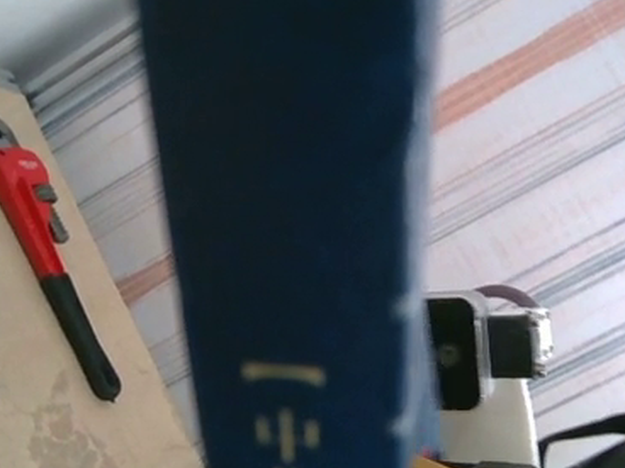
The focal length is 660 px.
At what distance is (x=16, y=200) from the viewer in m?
0.583

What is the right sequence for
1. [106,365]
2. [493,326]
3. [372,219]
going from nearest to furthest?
[372,219] < [493,326] < [106,365]

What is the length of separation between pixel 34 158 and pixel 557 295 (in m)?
0.544

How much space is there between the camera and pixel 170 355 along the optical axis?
0.760 meters

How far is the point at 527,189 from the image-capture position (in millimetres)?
694

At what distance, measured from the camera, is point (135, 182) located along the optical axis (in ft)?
2.553

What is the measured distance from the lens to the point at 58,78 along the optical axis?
78.7 cm

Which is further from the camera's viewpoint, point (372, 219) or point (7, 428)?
point (7, 428)

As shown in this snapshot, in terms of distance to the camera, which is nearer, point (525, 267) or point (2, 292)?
point (2, 292)

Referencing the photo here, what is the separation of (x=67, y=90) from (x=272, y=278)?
2.686 feet

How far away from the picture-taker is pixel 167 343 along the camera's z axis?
0.762 meters

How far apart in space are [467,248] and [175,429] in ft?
1.162

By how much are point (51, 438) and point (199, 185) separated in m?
0.514

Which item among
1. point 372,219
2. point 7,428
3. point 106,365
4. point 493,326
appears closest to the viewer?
point 372,219

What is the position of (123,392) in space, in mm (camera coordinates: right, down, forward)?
(-175, 147, 610)

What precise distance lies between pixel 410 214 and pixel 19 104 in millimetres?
762

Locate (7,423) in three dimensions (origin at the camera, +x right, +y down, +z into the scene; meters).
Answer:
(-0.213, 0.132, 0.459)

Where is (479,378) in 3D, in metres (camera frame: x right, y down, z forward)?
(0.060, 0.052, 0.237)

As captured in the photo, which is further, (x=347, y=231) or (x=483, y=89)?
(x=483, y=89)

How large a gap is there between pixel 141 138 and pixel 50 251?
23.0 centimetres

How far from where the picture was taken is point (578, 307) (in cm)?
69.0

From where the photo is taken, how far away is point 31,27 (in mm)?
770

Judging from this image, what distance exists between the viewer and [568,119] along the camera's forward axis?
68.9 cm
